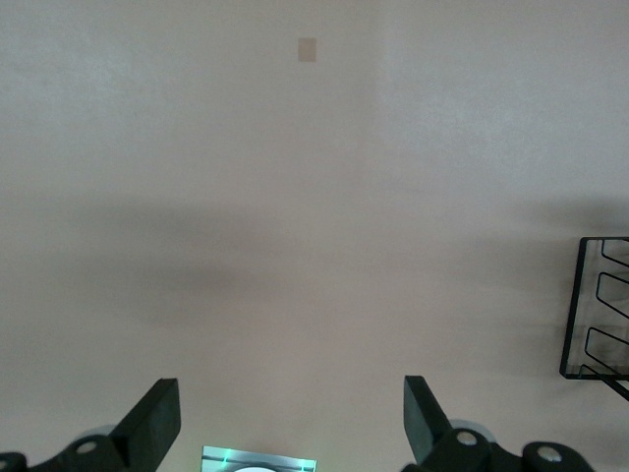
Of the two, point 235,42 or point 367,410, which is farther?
point 367,410

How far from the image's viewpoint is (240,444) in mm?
636

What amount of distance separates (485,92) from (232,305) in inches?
18.63

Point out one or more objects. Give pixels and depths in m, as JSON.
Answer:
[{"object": "holder", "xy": [595, 306], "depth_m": 0.574}]

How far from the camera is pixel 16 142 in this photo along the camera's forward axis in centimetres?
54.1

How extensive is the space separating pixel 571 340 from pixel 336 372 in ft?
1.208

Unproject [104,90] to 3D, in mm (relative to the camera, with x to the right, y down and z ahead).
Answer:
(-295, -207, 524)

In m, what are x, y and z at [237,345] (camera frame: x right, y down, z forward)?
(-0.126, 0.166, 0.600)

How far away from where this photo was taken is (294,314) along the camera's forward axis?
0.588m

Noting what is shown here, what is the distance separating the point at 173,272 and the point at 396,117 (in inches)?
15.65

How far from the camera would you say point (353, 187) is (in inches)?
21.46

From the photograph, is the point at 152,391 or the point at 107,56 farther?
the point at 107,56

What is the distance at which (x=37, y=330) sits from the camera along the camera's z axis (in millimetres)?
602

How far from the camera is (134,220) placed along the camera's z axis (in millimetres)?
561

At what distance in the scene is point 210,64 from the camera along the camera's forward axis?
0.513 metres

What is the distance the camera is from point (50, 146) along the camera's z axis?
54.1 centimetres

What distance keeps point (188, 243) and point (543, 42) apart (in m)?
0.563

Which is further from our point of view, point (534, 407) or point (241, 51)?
point (534, 407)
